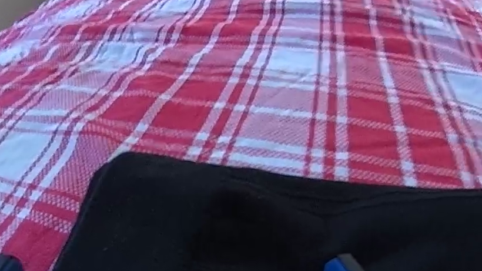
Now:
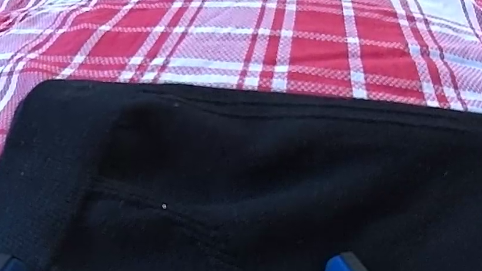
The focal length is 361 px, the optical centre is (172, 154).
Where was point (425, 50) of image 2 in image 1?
[461, 138]
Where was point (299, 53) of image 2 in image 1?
[355, 140]
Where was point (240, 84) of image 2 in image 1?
[307, 170]
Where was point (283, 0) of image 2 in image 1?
[334, 85]
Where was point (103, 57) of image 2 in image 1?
[167, 129]
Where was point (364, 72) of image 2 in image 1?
[413, 161]
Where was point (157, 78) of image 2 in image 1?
[226, 157]
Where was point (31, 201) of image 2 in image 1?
out of view
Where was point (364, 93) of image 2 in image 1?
[414, 181]
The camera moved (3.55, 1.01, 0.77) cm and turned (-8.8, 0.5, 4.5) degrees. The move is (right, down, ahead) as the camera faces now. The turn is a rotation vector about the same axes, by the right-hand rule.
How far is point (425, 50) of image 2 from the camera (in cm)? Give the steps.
In image 1: (461, 138)
Lens distortion: too large to triangulate
Depth ≈ 17.3 cm
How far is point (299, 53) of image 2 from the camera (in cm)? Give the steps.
In image 1: (355, 140)
Lens distortion: too large to triangulate
Depth ≈ 18.7 cm
